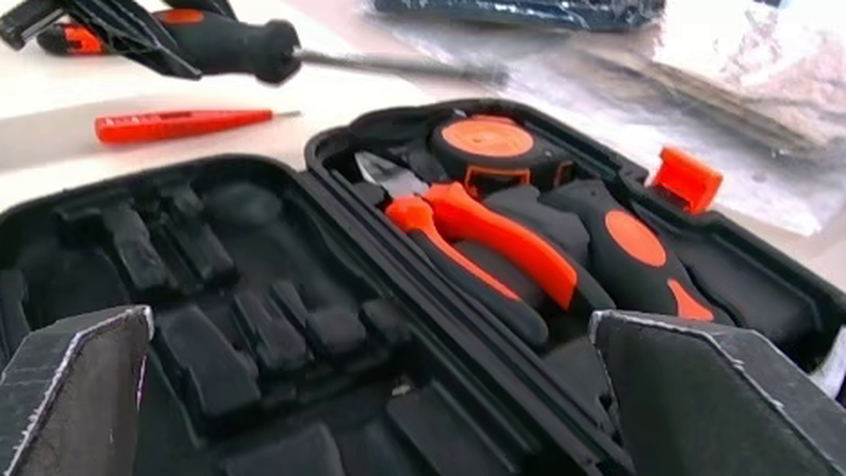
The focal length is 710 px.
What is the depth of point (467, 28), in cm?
56.0
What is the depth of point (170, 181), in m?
0.325
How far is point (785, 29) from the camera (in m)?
0.513
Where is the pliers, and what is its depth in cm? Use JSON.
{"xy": [523, 247], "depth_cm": 29.2}
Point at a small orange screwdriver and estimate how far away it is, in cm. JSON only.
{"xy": [183, 120], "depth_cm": 40.9}
